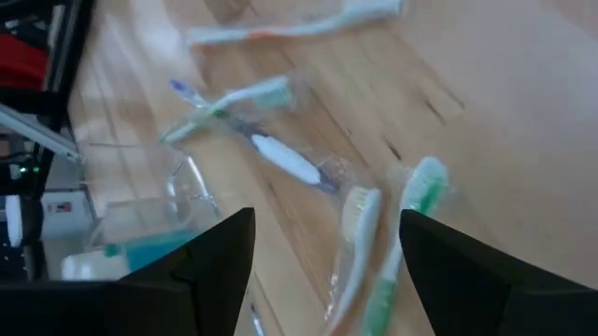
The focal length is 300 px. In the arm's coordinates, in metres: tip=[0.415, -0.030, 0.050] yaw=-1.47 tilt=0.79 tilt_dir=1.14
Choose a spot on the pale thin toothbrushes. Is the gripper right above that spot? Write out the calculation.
Pale thin toothbrushes: at (362, 244)
Where the gripper would land: (396, 207)
Gap right in the image ≈ -0.017 m
Gap up in the image ≈ -0.020 m
Image right, in the arm's axes = (cos(yaw), sin(yaw)) = (cos(-1.47), sin(-1.47)) = (0.101, -0.995)
Image up, in the arm's axes = (-sin(yaw), cos(yaw)) = (0.995, 0.101)
Move = gap right * image right + gap up * image up = -0.017 * (0.101, -0.995) + (-0.020) * (0.995, 0.101) = (-0.022, 0.015) m
Goal = tip + move = (0.415, -0.030) + (-0.022, 0.015) = (0.393, -0.015) m
Distance to move = sqrt((-0.022)^2 + 0.015^2) = 0.027 m
Lined up (within 0.02 m)? 0.027 >= 0.02, so no
